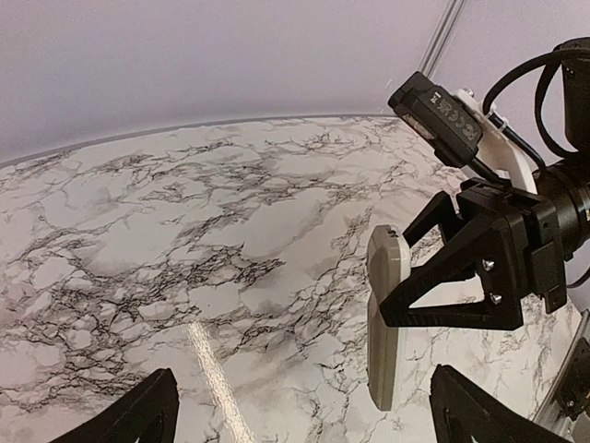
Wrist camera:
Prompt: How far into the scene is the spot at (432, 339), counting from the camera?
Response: 0.363 metres

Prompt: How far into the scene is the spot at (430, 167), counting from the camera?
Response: 0.662 metres

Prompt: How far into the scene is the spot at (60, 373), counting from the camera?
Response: 0.222 metres

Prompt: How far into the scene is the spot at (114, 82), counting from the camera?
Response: 0.419 metres

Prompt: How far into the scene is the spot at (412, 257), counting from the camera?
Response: 0.453 metres

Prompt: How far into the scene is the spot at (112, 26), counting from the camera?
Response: 0.349 metres

